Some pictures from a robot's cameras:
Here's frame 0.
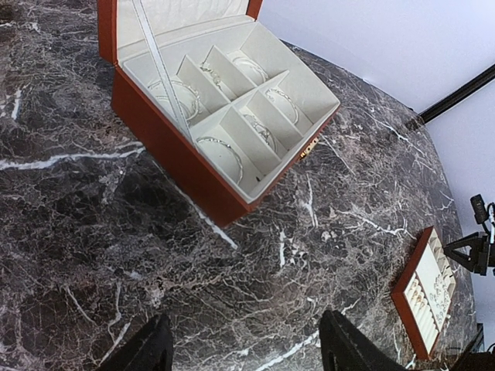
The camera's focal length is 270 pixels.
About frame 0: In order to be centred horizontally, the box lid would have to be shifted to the right.
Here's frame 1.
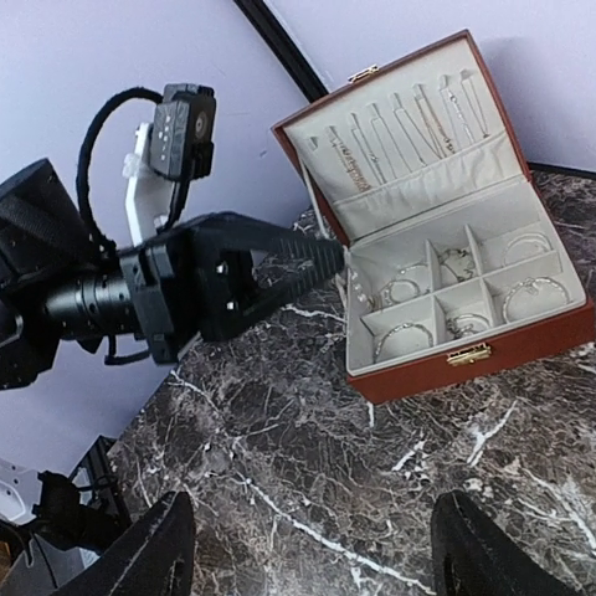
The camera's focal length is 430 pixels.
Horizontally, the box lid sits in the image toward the right.
